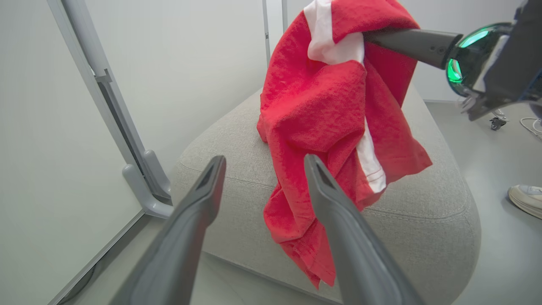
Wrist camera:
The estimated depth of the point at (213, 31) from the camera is 90.5cm.
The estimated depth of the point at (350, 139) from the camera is 18.7cm.
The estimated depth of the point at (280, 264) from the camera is 37.6cm.
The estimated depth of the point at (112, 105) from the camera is 55.2cm.
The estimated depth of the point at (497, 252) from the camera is 51.3cm.
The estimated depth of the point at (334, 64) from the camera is 18.8cm.
